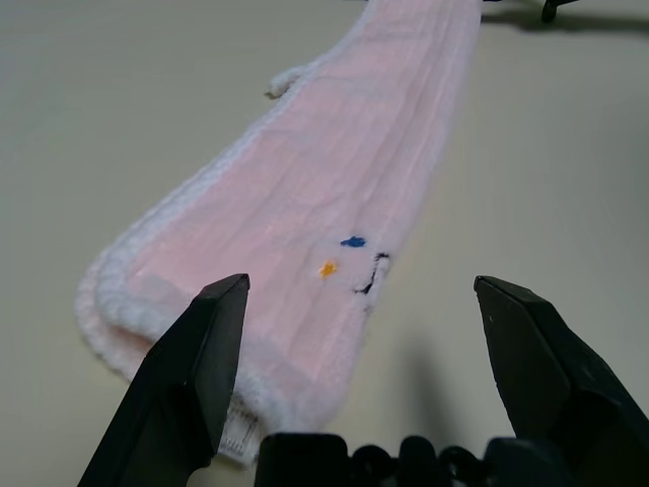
How much distance separates the camera from the small embroidered motif at pixel 355,262? Tell me briefly.
185 mm from the camera.
Tell me: the little white tag at pixel 234,430 or the spot at 267,183, which is nearer the camera? Tell me briefly.
Going with the little white tag at pixel 234,430.
How far is the spot at 457,180 from where the picture was taken? Answer in a sentence.
The spot at 457,180 sits about 239 mm away.
Does the gap between the lens and the spot at 274,79 exceed 600 mm?
no
Distance of the spot at 500,23 from the lens? Tell me briefly.
Close to 417 mm.
Distance of the spot at 421,130 from the lens? Tell me briefly.
Close to 264 mm.
Check the photo: how much farther is the spot at 603,333 than the spot at 31,434? Tell me briefly.
29 mm behind.
How long would a straight line from the little white tag at pixel 234,430 to the small embroidered motif at pixel 355,262 be? Answer in a sentence.
That's roughly 87 mm.
